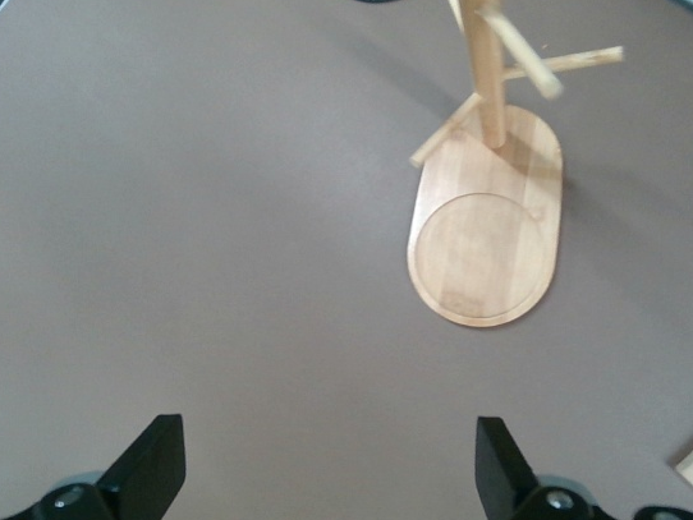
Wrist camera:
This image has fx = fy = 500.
Pick the farther one: the spot at (212, 188) or the spot at (315, 478).
Answer:
the spot at (212, 188)
Where along the depth axis is the spot at (527, 449), counting from the camera? No need to be exact.
Answer:
44cm
Checking: how far is the spot at (361, 345) from the spot at (87, 50)? No need to be exact.
Answer:
55cm
What's the z-distance of the spot at (684, 376) from the camera? No need to be exact.
Answer:
41cm
From where the camera stands, is the spot at (87, 50) or the spot at (322, 188) closer?
Answer:
the spot at (322, 188)
Please report the distance between the lens and the spot at (361, 345). No need to be exact.
Answer:
50cm
